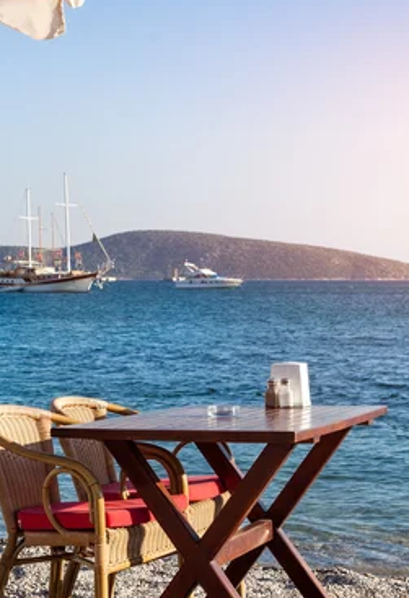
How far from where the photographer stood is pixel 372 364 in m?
24.7

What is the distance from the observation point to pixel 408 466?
9.79 m

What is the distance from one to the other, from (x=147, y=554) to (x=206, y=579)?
27cm

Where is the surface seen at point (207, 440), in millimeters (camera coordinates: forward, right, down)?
(3244, 10, 438)

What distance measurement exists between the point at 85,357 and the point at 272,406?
24504 millimetres

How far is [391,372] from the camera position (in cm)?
2233

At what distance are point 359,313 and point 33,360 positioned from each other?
30887mm

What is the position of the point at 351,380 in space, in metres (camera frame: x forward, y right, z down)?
(20.79, 2.90, 1.61)

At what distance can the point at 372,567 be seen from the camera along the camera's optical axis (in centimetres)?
598

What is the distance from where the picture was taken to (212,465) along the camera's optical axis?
154 inches

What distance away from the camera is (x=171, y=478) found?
379cm

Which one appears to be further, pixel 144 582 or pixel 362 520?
pixel 362 520

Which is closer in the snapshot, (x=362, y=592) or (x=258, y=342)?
(x=362, y=592)

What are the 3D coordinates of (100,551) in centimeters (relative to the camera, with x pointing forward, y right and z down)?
(326, -32, 78)

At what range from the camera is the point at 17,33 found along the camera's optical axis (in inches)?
115

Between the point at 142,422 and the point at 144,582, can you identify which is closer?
the point at 142,422

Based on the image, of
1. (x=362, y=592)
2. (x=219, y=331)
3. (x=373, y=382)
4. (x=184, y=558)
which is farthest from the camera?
(x=219, y=331)

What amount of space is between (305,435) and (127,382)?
58.5 ft

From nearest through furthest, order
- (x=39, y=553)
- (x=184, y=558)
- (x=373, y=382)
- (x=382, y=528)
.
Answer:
(x=184, y=558) → (x=39, y=553) → (x=382, y=528) → (x=373, y=382)

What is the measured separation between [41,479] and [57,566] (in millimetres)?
315

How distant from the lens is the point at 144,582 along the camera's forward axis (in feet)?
15.3

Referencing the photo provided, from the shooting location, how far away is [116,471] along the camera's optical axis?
4507mm

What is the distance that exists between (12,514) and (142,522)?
0.44 meters
